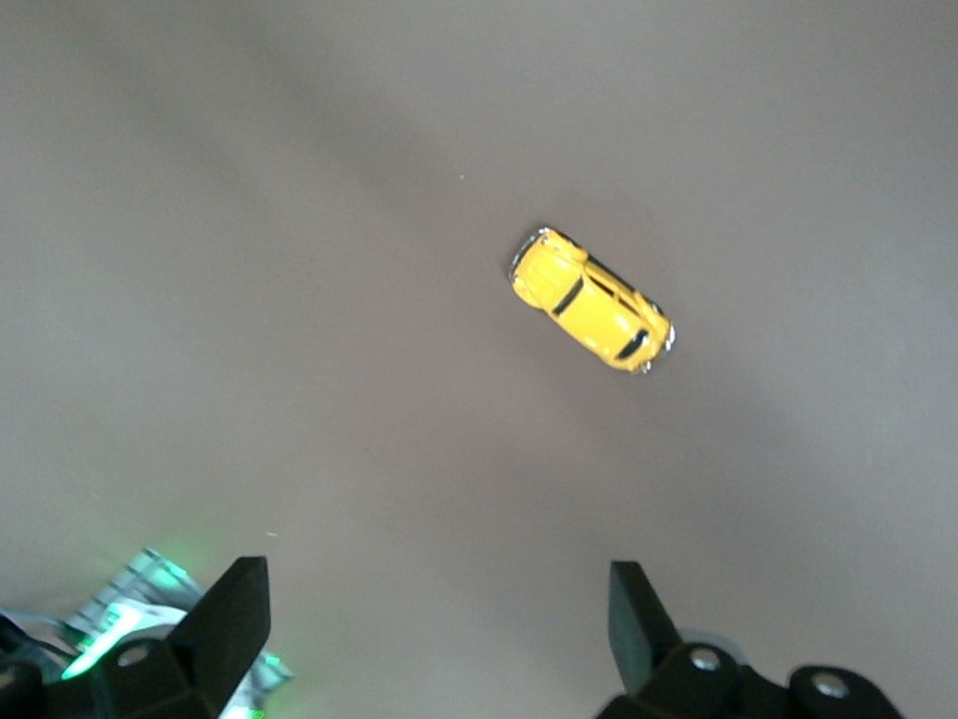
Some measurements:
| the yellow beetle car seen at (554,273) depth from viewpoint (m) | 0.35 |
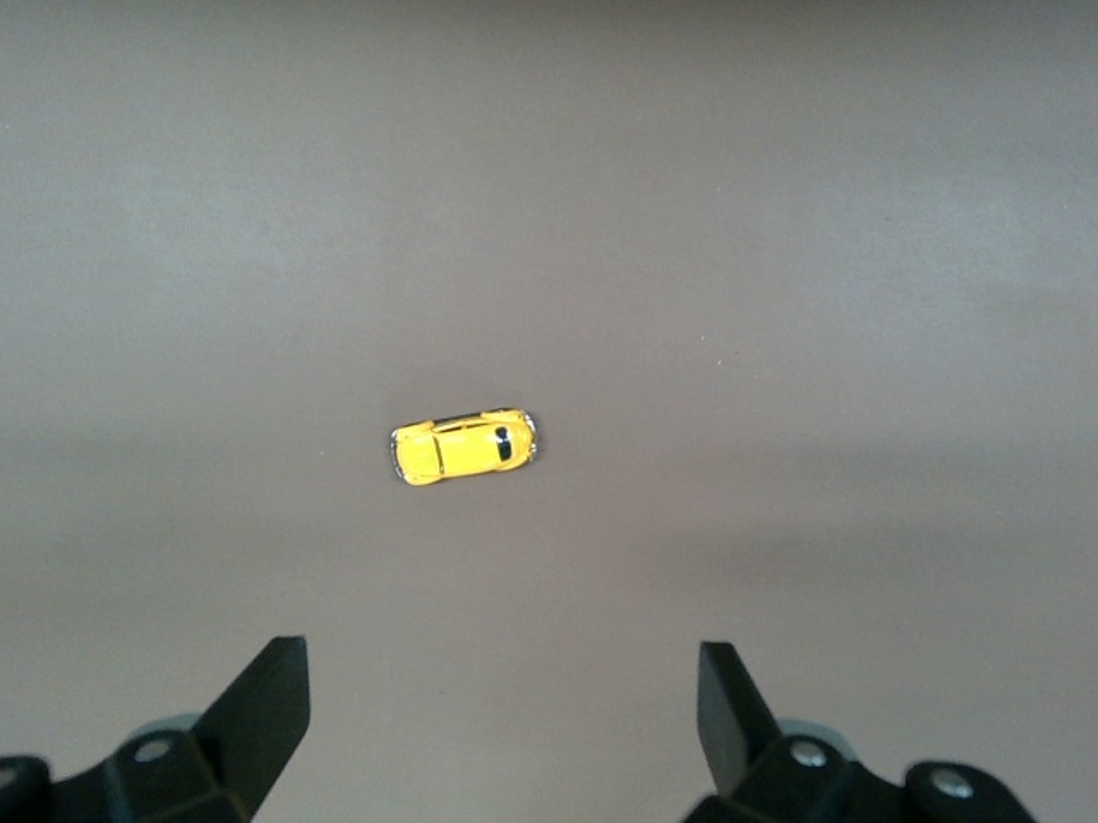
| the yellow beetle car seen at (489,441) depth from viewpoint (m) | 0.49 |
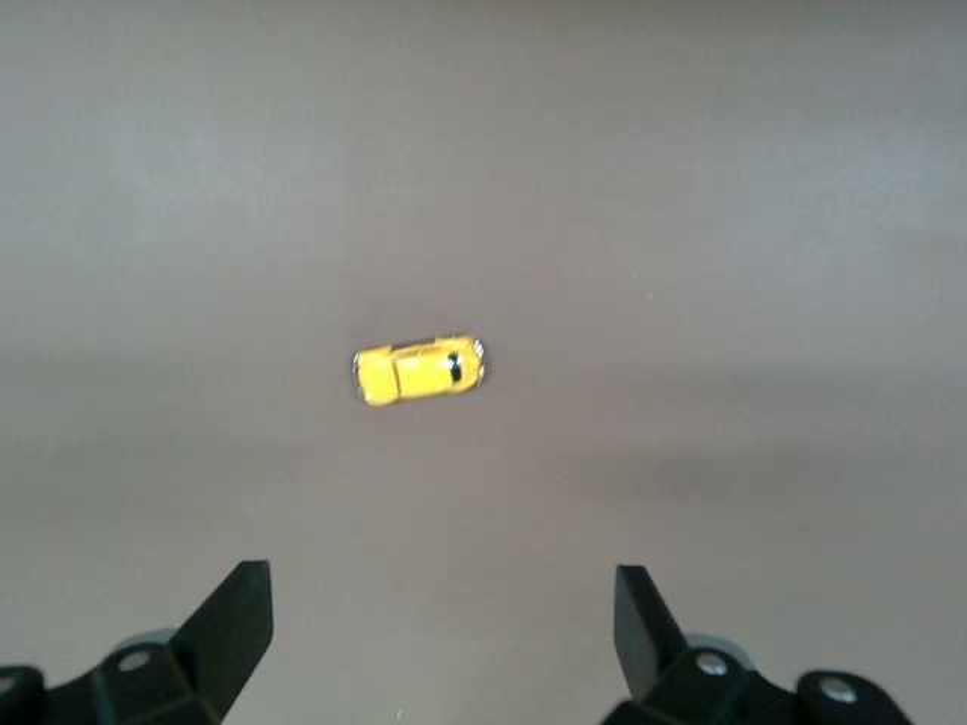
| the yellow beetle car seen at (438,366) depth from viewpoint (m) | 0.48 |
